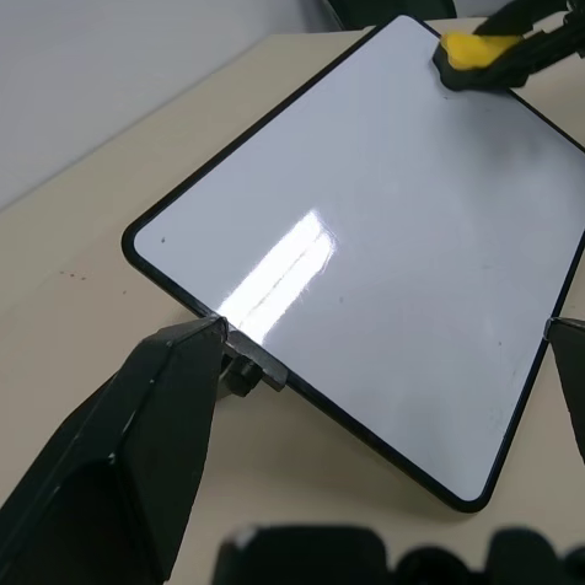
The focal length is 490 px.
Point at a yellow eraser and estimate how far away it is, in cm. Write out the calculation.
Pixel: (470, 51)
Edge pixels: (479, 68), (481, 36)
Apparent size = sqrt((481 - 479)^2 + (68 - 36)^2) = 32 px
Actual size ≈ 1.9 cm
Distance = focal length * actual size / apparent size = 490 * 1.9 / 32 = 29.1 cm
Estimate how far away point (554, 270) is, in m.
0.275
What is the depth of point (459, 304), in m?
0.243
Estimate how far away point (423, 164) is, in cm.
27.4
